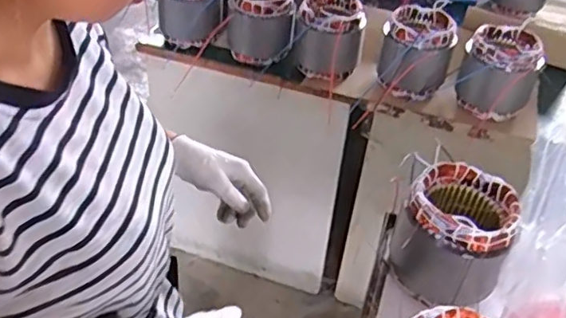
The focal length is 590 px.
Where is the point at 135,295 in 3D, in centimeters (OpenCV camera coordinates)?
(-14.4, 13.3, 56.8)

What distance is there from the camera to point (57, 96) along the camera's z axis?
499 mm

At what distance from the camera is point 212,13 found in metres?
1.449

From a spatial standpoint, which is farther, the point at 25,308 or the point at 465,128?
the point at 465,128

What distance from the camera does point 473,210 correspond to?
86.3 cm

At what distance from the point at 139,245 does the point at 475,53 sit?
3.256 ft

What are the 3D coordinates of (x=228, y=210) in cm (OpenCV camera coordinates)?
(-7.3, 6.9, 77.6)

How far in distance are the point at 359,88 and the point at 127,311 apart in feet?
3.346

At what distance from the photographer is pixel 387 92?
135.2cm

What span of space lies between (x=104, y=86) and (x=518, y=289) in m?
0.558

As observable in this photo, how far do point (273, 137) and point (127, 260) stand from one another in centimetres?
102.4

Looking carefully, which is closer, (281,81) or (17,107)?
(17,107)

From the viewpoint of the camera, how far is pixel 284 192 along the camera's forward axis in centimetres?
163.1

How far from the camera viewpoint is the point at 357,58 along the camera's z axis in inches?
56.12

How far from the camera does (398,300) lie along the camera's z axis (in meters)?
0.848

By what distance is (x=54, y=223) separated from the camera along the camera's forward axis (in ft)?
1.506

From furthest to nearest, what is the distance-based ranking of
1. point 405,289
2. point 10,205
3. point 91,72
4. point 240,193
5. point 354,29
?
1. point 354,29
2. point 405,289
3. point 240,193
4. point 91,72
5. point 10,205

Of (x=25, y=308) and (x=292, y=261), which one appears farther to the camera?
(x=292, y=261)

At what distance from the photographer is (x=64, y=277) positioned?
1.603ft

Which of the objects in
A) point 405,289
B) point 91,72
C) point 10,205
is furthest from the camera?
point 405,289

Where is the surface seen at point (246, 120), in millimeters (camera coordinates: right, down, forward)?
(-94, -99, 1507)

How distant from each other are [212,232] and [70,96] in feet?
4.629

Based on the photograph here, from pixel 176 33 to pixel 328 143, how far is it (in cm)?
49.0
